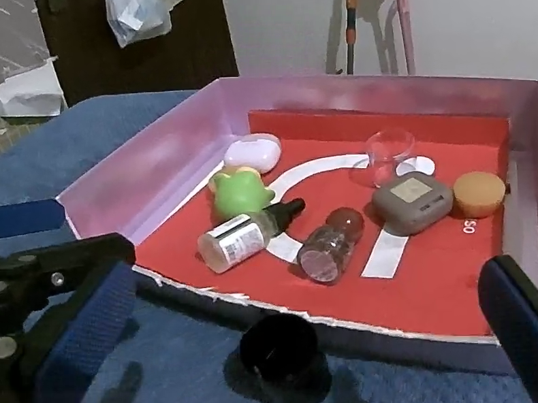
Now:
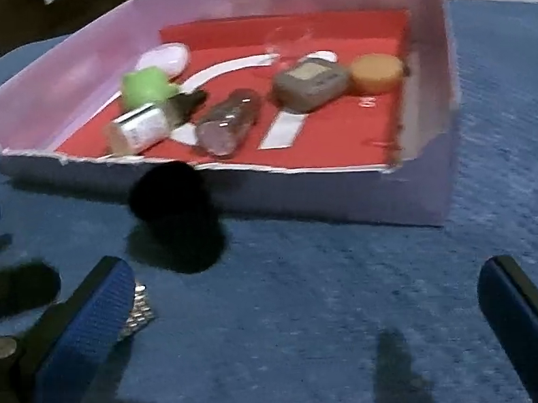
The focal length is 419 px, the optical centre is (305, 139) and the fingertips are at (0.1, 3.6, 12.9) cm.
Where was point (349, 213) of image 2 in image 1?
[452, 362]
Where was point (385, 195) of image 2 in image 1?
[491, 357]
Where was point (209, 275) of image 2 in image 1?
out of view
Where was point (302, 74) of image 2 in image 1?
[405, 194]
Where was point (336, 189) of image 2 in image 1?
[447, 350]
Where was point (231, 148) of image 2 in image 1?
[334, 276]
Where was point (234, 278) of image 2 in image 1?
out of view
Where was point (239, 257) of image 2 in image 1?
out of view
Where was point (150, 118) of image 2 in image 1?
[246, 234]
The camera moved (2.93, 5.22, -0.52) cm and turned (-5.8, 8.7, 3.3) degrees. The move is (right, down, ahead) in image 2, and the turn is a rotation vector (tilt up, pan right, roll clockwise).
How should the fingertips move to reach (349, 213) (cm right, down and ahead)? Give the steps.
In image 1: (452, 362)
Lens distortion: too large to triangulate
Depth ~ 19.7 cm
Right of the camera = (x - centre x) * depth / focal length = (349 - 305) * 19.7 / 419 = 2.1 cm
Down from the camera = (y - centre y) * depth / focal length = (213 - 139) * 19.7 / 419 = 3.5 cm
Offset = (right, down, depth) - fingertips = (2.1, 3.5, 19.7) - (0.1, 3.6, 12.9) = (2.0, -0.1, 6.8) cm
Between the fingers? no
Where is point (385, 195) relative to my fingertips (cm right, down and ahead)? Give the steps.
In image 1: (491, 357)
Lens distortion: too large to triangulate
Depth ~ 18.2 cm
Right of the camera = (x - centre x) * depth / focal length = (385 - 305) * 18.2 / 419 = 3.5 cm
Down from the camera = (y - centre y) * depth / focal length = (195 - 139) * 18.2 / 419 = 2.4 cm
Offset = (right, down, depth) - fingertips = (3.5, 2.4, 18.2) - (0.1, 3.6, 12.9) = (3.4, -1.2, 5.3) cm
Between the fingers? no
